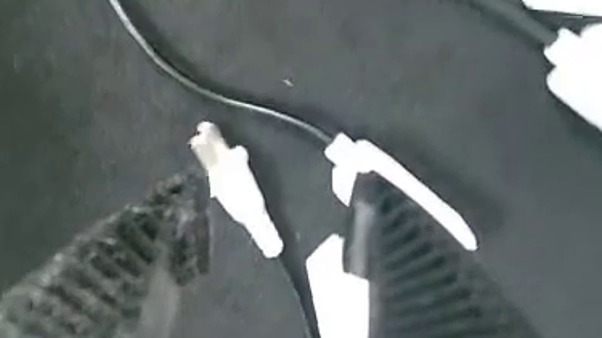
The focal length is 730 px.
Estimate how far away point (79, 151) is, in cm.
26.6
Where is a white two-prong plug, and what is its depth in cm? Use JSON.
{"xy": [238, 194], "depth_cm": 25.9}
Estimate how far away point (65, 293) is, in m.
0.097
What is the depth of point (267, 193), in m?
0.266
